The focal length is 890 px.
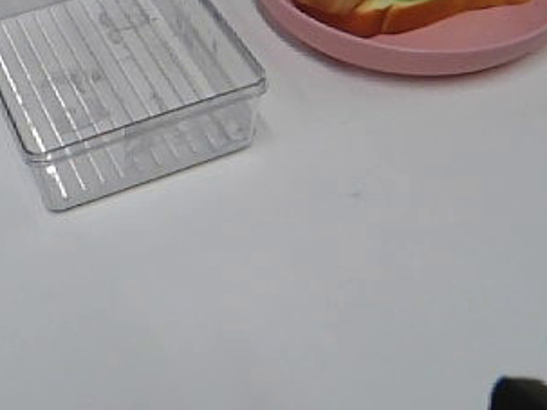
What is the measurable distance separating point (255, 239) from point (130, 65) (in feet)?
0.50

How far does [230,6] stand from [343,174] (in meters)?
0.16

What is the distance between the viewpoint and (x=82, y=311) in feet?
1.39

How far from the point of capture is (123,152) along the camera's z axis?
45.3 cm

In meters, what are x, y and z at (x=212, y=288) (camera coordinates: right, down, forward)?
(-0.030, 0.041, 0.436)

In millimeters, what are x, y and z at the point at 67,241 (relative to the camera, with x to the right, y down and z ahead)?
(-106, 19, 450)

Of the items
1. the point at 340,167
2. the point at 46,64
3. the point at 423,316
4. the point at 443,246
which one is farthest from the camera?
the point at 46,64

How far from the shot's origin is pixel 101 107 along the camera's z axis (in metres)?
0.52

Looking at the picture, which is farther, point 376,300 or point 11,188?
point 11,188

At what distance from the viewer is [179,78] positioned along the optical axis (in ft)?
1.75

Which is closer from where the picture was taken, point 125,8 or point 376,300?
point 376,300

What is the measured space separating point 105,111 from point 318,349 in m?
0.20

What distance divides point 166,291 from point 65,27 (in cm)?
21.9

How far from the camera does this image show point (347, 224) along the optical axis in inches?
18.38

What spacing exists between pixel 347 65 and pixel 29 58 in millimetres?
195

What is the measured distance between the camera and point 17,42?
551 mm

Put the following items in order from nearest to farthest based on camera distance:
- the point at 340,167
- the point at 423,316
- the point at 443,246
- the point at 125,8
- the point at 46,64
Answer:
the point at 423,316 < the point at 443,246 < the point at 340,167 < the point at 46,64 < the point at 125,8

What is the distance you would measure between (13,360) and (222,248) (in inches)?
4.67

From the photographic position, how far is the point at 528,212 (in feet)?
1.57

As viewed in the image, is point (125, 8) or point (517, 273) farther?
point (125, 8)

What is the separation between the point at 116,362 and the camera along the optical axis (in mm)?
405

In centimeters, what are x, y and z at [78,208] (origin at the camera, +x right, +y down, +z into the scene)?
(-10.3, 0.2, 46.5)

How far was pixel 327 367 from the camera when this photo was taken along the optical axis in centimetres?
41.1
